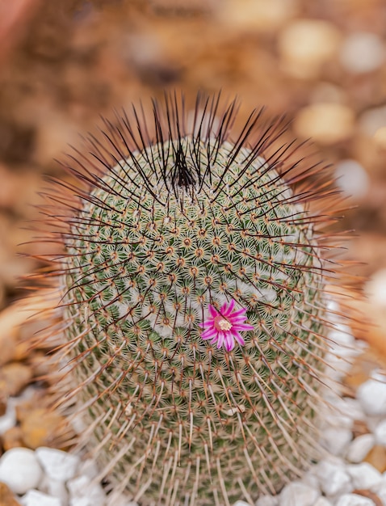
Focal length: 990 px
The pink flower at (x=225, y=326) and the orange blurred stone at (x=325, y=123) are 26.8 centimetres apart.
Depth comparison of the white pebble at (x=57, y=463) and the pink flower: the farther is the white pebble.
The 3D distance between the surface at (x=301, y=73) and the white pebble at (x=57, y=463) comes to 30.9 centimetres.
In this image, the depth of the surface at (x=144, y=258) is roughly 26.0 centimetres.
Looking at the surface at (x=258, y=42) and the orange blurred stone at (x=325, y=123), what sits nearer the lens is the orange blurred stone at (x=325, y=123).
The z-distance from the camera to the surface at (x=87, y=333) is 27.3 centimetres.
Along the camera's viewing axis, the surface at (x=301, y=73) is 56.2 centimetres out.
